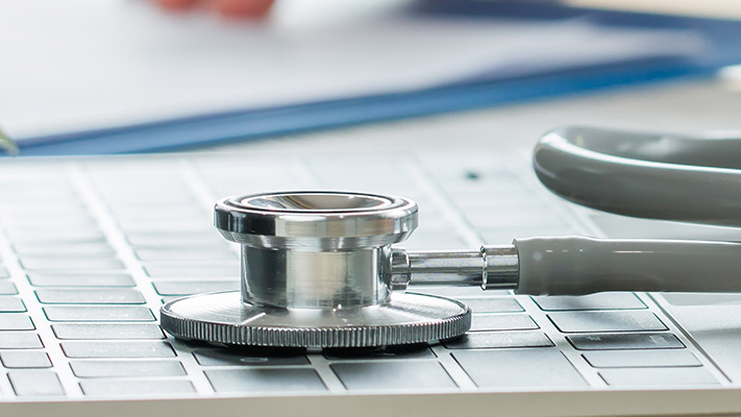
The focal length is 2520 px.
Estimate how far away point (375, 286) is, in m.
0.36
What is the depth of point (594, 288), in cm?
38.2
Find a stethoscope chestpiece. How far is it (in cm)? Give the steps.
Location: (315, 277)
Edge pixels: (163, 304), (463, 304)
Size in the image = 463 − 163 = 300 px
Actual size ≈ 4.2 cm
Distance from the camera = focal length × actual size ÷ size in the image = 2520 × 4.2 ÷ 300 = 35.3 cm
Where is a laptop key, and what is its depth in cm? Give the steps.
Location: (519, 367)
Edge pixels: (452, 357), (588, 382)
Size in the image = √((588 − 452)² + (382 − 357)²) = 138 px
Actual size ≈ 1.9 cm
Distance from the camera = focal length × actual size ÷ size in the image = 2520 × 1.9 ÷ 138 = 34.7 cm
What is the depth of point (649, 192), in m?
0.39
